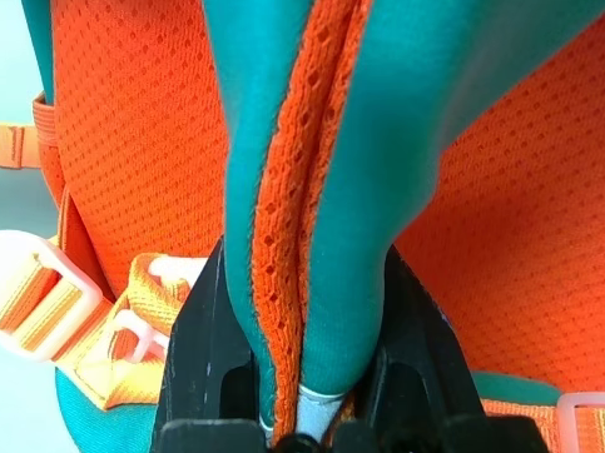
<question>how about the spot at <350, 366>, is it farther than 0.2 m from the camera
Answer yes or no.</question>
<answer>no</answer>
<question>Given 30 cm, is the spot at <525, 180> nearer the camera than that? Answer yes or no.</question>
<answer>yes</answer>
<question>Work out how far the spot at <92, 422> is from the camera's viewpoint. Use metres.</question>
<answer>0.123 m</answer>
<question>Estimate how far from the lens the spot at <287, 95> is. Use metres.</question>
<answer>0.060 m</answer>
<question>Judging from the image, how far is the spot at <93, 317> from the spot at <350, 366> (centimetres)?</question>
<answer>9.0 cm</answer>
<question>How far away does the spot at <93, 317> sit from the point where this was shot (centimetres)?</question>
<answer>13.8 cm</answer>
